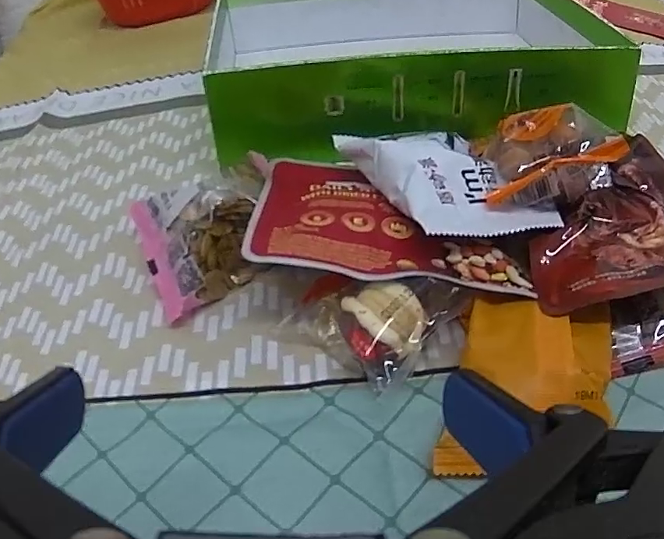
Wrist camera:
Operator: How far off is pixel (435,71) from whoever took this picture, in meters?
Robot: Approximately 0.315 metres.
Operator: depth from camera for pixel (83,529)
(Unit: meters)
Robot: 0.061 metres or so.
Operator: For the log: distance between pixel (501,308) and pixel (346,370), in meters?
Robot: Around 0.068 metres.
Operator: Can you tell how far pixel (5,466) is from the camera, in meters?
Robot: Maybe 0.070 metres.
